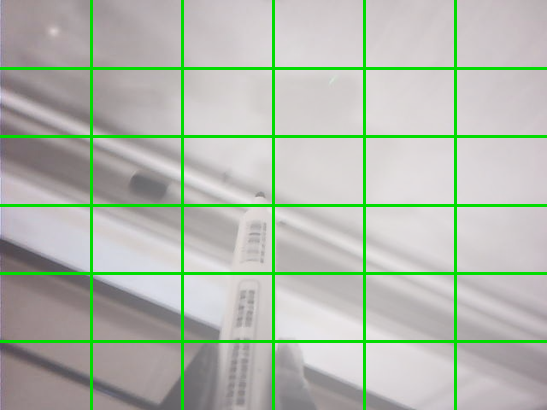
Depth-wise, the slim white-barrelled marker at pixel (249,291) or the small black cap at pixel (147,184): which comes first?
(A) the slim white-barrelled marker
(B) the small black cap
A
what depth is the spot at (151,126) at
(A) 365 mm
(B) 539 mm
A
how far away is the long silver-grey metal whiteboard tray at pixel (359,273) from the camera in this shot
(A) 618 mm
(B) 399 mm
B
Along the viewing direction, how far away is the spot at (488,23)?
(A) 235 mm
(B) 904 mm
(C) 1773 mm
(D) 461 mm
A
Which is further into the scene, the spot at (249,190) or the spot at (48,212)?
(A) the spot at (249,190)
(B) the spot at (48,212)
B
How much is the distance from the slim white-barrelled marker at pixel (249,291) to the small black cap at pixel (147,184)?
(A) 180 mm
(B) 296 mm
B
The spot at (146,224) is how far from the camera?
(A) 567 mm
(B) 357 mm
B
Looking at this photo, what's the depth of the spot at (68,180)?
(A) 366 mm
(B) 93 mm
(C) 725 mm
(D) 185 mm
A
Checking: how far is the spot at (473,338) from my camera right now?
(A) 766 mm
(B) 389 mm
B
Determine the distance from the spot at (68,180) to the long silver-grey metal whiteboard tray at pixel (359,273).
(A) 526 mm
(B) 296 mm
B
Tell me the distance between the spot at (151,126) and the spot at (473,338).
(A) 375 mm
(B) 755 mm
A
